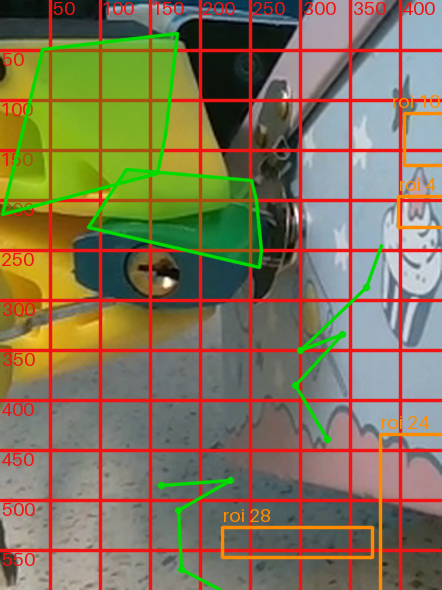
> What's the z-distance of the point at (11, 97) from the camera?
It's 12.2 cm away.
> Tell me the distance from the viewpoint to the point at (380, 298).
About 9.6 cm.
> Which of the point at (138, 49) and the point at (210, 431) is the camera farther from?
It would be the point at (210, 431).
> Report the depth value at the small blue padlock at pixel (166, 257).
It's about 11.7 cm away.
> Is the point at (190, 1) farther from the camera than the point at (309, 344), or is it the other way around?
The point at (190, 1) is further away.
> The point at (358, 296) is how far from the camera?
About 10.4 cm.
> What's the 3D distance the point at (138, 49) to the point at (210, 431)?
My estimate is 18.7 cm.
